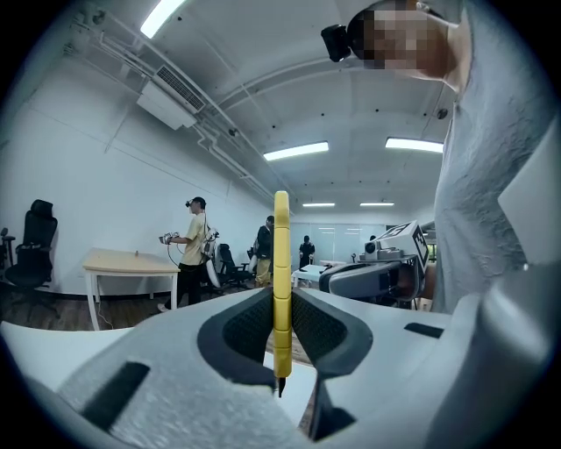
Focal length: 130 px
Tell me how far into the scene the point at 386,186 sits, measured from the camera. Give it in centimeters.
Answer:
442.1 centimeters
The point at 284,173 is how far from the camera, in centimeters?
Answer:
458.0 centimeters
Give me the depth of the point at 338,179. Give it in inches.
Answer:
181.0 inches
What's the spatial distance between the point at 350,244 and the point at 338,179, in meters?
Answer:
2.807 meters
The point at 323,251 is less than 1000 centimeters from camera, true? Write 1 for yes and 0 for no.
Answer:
1
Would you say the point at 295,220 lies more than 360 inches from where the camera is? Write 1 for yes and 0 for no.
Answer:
0
